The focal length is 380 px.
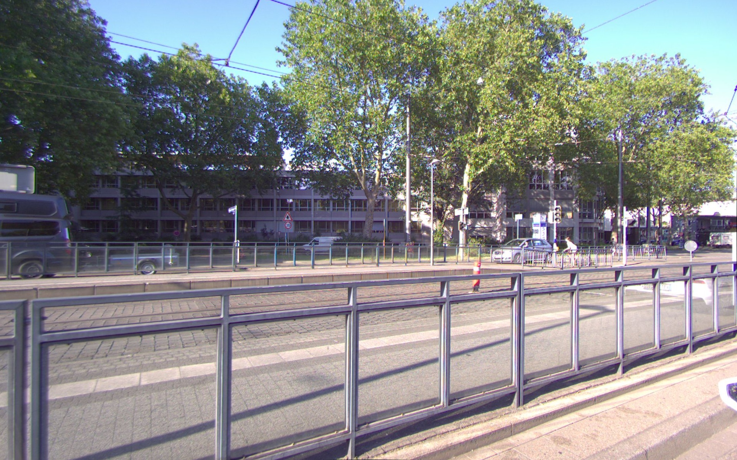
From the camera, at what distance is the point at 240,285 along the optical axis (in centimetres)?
1033

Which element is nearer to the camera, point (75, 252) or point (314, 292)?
point (314, 292)

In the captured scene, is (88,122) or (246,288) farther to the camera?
(88,122)

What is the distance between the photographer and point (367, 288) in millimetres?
10740

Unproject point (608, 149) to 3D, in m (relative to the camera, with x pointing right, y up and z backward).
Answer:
(23.13, 7.82, -36.79)

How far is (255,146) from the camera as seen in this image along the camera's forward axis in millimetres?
43510

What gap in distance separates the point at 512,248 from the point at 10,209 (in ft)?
75.5

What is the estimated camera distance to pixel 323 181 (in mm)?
33651

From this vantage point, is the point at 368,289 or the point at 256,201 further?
the point at 256,201

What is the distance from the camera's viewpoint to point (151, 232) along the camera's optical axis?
5459 cm

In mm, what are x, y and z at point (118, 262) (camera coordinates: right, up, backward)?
(-7513, -849, -11241)

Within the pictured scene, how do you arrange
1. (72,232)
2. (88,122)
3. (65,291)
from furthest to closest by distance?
(88,122) > (72,232) > (65,291)

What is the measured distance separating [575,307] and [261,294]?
6.89 m

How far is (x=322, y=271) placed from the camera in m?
11.7

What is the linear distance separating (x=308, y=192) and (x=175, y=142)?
18.2 meters

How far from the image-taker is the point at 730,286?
498 centimetres

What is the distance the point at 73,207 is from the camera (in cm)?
1236

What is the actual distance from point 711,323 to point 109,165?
25.8m

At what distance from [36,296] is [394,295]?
26.0 feet

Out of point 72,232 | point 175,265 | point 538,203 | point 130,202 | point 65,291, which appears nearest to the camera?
point 65,291

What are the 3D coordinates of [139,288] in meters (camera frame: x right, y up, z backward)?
(-5.62, -1.30, -9.15)

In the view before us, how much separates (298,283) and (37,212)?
868 centimetres

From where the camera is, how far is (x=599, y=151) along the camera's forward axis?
120 ft
